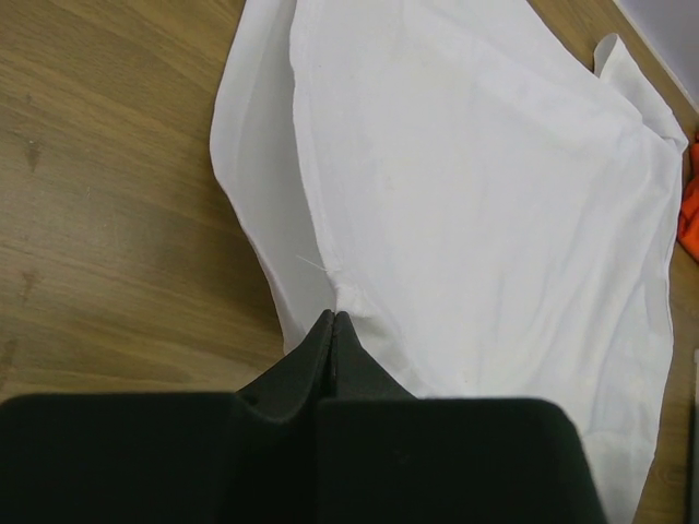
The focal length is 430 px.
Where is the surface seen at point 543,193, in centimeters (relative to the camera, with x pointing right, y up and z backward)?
(17.7, 6.8, -39.4)

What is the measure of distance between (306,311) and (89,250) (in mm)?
111

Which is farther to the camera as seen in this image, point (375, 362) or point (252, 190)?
point (252, 190)

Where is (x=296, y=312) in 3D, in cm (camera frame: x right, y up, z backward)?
(-3.1, -2.5, -23.6)

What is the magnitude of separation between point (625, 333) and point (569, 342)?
0.365ft

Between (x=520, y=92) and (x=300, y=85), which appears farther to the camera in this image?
(x=520, y=92)

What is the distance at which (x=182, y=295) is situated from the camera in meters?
0.223

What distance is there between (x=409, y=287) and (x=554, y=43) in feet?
1.022

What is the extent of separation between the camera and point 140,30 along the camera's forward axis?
21.9cm

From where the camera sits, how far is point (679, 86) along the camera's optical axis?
59.8cm

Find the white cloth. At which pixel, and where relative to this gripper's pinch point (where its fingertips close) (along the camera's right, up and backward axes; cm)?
(470, 197), offset (10.1, 7.5, -19.4)

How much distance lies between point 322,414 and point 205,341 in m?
0.210

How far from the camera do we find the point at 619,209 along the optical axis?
477mm

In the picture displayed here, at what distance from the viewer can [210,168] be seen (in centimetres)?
23.5

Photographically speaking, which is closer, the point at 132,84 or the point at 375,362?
the point at 375,362

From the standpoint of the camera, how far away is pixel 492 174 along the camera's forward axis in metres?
0.358

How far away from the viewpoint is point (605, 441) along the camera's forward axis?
414mm

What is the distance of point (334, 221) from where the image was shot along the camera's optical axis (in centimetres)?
26.9
